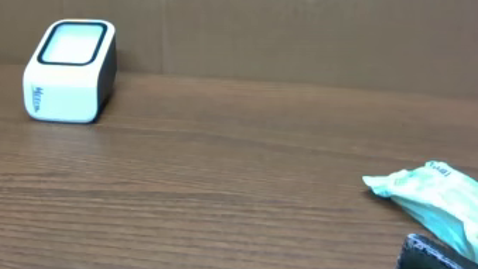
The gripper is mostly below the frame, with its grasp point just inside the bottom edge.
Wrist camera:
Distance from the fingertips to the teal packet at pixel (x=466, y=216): 335 mm.
